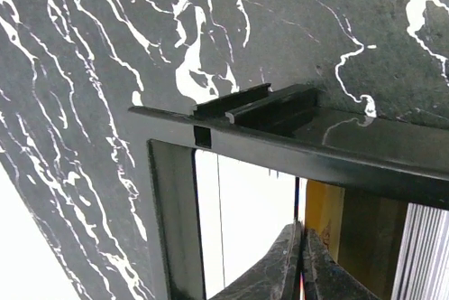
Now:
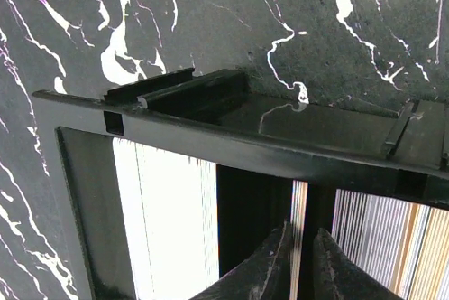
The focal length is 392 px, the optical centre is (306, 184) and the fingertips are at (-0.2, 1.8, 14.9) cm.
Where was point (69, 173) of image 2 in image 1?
[156, 182]
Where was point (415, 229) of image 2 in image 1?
out of view
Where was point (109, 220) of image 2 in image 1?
[186, 226]
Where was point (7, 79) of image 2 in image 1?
[92, 94]
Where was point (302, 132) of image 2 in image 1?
[377, 147]
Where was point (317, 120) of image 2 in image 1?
[388, 135]
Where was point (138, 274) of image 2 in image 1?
[209, 277]
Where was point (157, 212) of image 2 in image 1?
[228, 218]
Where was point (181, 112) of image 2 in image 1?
[261, 126]
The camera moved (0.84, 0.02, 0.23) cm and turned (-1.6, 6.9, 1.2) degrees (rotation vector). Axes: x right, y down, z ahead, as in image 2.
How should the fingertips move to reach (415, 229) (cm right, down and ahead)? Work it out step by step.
In image 1: out of view, so can't triangulate
Depth ≈ 13.6 cm
Right of the camera = (x − centre x) × depth / focal length = (415 − 306) × 13.6 / 392 = 3.8 cm
Down from the camera = (y − centre y) × depth / focal length = (229 − 184) × 13.6 / 392 = 1.6 cm
From the fingertips = (right, down, depth) − fingertips = (3.8, 1.6, 13.6) − (-0.2, 1.8, 14.9) = (4.0, -0.2, -1.3) cm
Between the fingers? maybe
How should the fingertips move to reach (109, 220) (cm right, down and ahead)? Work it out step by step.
In image 1: (186, 226)
Lens distortion: small, but the shift is too small to rely on once the turn is undone
Depth ≈ 15.4 cm
Right of the camera = (x − centre x) × depth / focal length = (109 − 306) × 15.4 / 392 = -7.7 cm
Down from the camera = (y − centre y) × depth / focal length = (220 − 184) × 15.4 / 392 = 1.4 cm
From the fingertips = (right, down, depth) − fingertips = (-7.7, 1.4, 15.4) − (-0.2, 1.8, 14.9) = (-7.5, -0.4, 0.5) cm
Between the fingers? no
